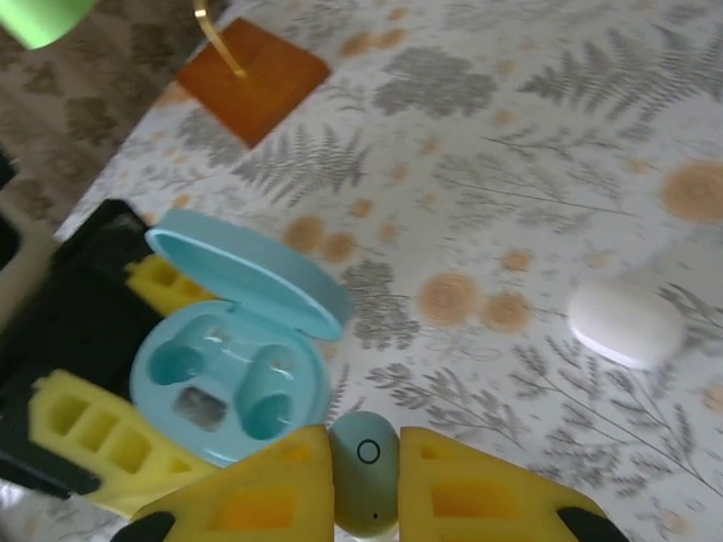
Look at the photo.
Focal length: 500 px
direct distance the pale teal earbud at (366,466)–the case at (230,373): 61 mm
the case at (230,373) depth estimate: 135 mm
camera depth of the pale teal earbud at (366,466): 87 mm
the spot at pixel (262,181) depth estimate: 489 mm
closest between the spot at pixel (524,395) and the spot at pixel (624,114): the spot at pixel (524,395)
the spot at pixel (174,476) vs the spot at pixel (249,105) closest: the spot at pixel (174,476)
